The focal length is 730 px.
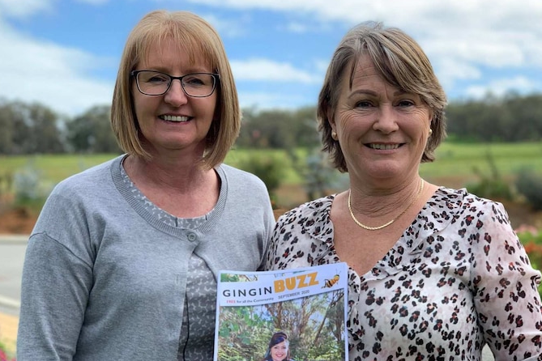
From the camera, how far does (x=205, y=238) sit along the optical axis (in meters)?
2.31

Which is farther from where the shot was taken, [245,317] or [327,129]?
[327,129]

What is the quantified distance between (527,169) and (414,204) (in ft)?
74.5

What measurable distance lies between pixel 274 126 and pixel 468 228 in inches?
996

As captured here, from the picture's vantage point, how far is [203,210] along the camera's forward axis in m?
2.39

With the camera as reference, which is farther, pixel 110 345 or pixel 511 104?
pixel 511 104

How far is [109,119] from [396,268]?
108 cm

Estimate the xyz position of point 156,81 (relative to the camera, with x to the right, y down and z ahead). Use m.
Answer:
(-0.35, -0.30, 2.23)

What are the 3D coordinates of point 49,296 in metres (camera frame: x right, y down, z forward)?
(-0.65, 0.34, 2.13)

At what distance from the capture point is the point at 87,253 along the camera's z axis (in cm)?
217

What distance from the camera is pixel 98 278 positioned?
217 centimetres

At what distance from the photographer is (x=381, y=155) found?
2.09 metres

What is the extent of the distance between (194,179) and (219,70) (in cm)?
39

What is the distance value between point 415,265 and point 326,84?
0.62 m

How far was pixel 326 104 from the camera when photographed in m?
2.30

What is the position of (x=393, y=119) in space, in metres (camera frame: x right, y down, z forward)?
(0.35, -0.17, 2.05)

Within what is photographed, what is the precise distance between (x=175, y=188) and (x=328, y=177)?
12.2m

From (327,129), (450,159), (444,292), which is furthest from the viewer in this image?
(450,159)

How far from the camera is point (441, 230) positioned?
2035mm

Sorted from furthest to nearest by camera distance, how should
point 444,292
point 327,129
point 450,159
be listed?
1. point 450,159
2. point 327,129
3. point 444,292

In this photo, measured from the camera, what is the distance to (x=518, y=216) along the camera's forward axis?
2216cm

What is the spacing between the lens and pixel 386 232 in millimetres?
2148

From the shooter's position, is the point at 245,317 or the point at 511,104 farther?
the point at 511,104
